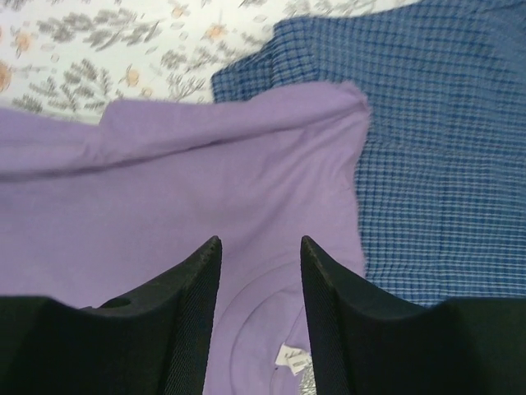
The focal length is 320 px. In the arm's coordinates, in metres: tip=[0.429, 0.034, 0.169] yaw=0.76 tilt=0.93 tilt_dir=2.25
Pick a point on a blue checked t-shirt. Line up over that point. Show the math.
Blue checked t-shirt: pixel (445, 164)
Spot straight below the gripper: (245, 230)
Error right in the image ~ 0.186 m
Error up in the image ~ 0.062 m
Image right, in the arm's axes = (cos(yaw), sin(yaw)) = (cos(0.76), sin(0.76)) = (0.725, 0.689)
Image up, in the arm's axes = (-sin(yaw), cos(yaw)) = (-0.689, 0.725)
Move = error right * image right + error up * image up = 0.186 * (0.725, 0.689) + 0.062 * (-0.689, 0.725) = (0.092, 0.173) m
Target = tip + move = (0.429, 0.034) + (0.092, 0.173) = (0.521, 0.207) m
Length of the move = sqrt(0.092**2 + 0.173**2) = 0.196 m
Lined up already (within 0.02 m)? 0.196 >= 0.02, so no
